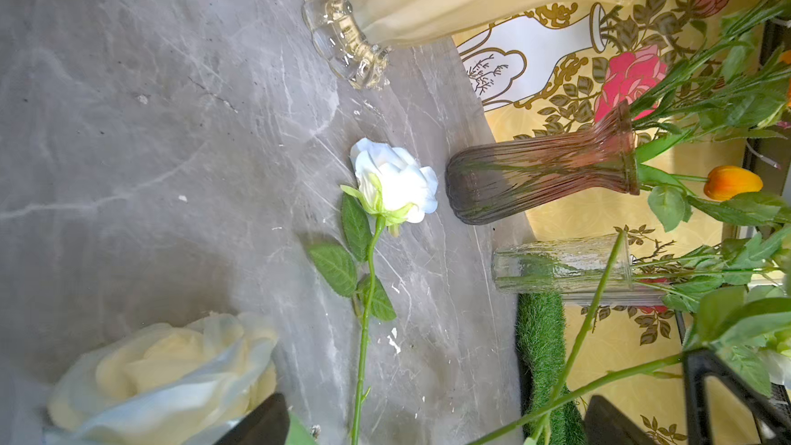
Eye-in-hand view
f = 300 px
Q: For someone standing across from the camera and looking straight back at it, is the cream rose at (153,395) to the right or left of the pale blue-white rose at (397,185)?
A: right
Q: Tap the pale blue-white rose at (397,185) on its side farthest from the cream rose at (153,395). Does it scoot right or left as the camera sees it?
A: left
